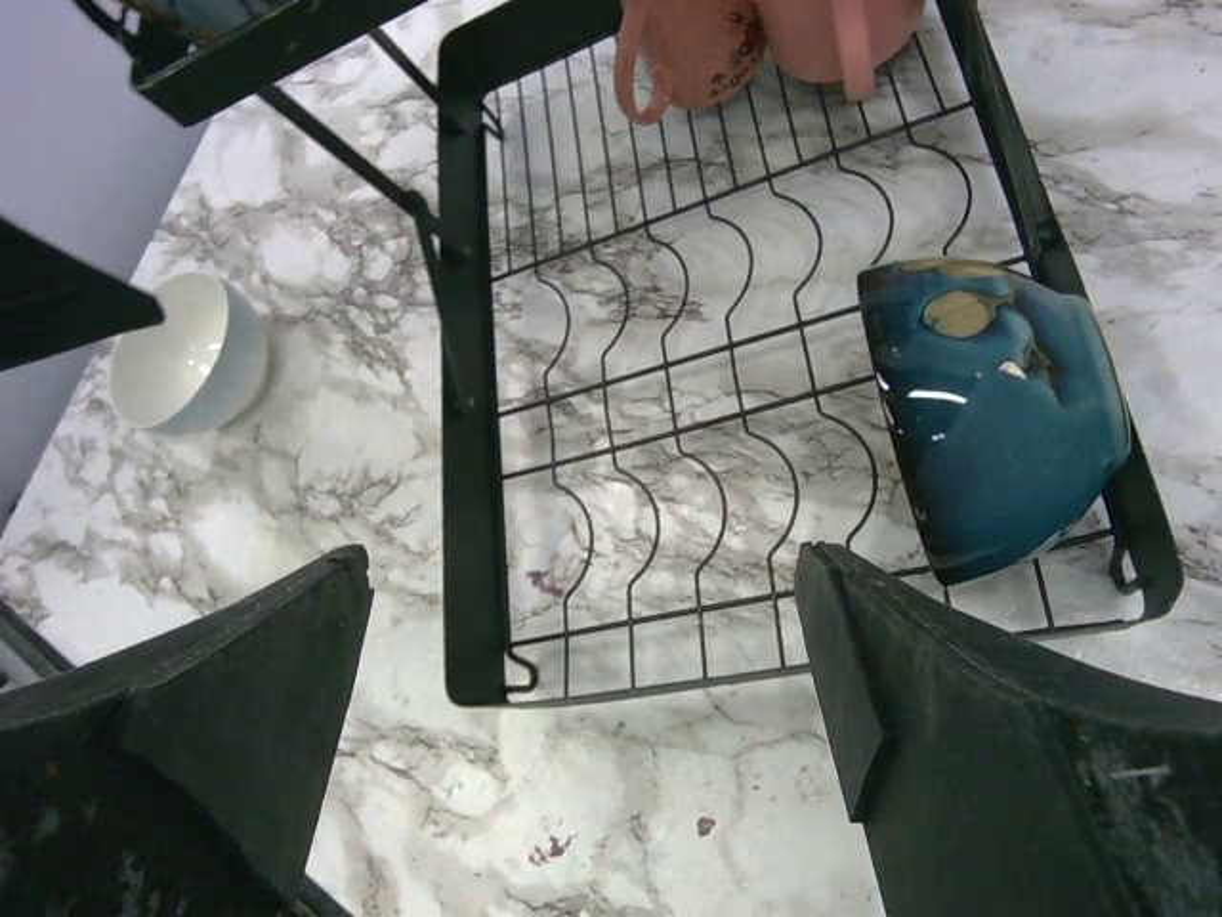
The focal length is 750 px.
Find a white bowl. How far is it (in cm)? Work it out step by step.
Location: (155, 377)
Endpoints: (143, 429), (240, 294)
Size in the image = √((240 − 143)² + (429 − 294)²) = 166 px
True size ≈ 11.7 cm
Depth = focal length × true size ÷ size in the image = 750 × 11.7 ÷ 166 = 52.9 cm
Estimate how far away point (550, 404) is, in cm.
44.2
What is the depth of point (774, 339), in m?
0.395
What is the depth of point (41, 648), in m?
0.581
